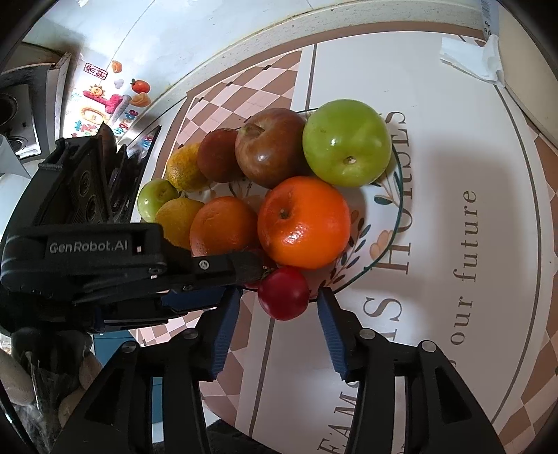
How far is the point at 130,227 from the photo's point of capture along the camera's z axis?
2.42 inches

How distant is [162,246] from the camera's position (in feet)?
0.238

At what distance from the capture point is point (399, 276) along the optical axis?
5.14 inches

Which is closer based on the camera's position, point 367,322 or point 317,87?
point 367,322

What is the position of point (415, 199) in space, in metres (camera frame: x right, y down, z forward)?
(0.101, -0.027, 0.133)

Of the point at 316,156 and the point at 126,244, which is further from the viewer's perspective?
the point at 316,156

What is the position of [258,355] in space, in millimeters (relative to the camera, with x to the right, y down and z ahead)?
(-17, 108, 176)

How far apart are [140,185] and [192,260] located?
17.88 inches

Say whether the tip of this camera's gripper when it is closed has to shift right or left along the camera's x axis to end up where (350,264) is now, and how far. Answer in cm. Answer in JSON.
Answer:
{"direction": "right", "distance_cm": 4.5}

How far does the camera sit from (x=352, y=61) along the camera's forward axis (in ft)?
0.597

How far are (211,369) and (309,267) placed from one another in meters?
0.082

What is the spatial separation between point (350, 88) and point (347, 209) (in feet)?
0.505

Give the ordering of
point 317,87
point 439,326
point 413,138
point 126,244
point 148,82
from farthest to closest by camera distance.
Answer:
point 148,82
point 317,87
point 413,138
point 439,326
point 126,244

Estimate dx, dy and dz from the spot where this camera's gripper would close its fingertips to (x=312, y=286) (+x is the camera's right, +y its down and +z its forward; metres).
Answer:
(0.022, -0.003, 0.013)

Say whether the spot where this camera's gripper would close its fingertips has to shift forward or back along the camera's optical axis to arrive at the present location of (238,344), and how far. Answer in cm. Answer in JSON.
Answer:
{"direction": "forward", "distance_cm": 6.1}

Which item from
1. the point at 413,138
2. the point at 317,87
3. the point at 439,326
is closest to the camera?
the point at 439,326

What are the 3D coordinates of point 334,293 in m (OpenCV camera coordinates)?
(0.035, 0.034, 0.125)

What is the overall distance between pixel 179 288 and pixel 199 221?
0.252ft

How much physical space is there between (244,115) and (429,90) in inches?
9.06

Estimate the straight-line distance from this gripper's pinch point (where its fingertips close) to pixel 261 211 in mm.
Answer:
55

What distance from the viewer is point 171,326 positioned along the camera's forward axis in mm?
254

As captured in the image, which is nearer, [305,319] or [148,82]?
[305,319]

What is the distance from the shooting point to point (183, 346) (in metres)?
0.069

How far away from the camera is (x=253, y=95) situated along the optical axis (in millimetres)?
258

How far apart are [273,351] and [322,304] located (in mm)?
93

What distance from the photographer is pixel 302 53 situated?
228mm

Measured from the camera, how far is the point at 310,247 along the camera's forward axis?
0.119m
